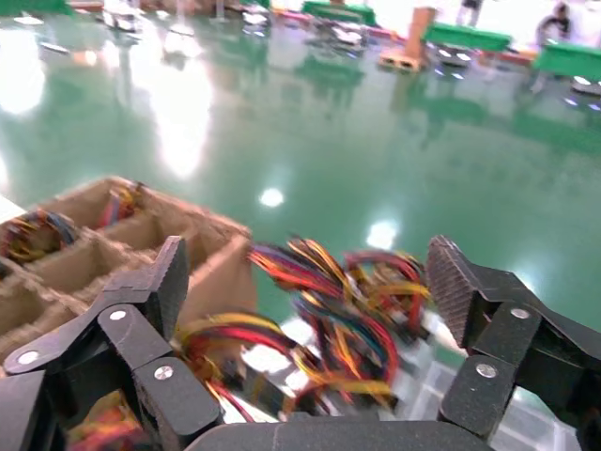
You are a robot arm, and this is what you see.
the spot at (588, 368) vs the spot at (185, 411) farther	The spot at (588, 368)
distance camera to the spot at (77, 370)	9.0 cm
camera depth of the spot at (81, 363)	9.0 cm
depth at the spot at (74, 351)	9.1 cm
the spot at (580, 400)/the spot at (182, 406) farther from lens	The spot at (580, 400)
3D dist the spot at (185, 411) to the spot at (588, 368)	8.9 cm
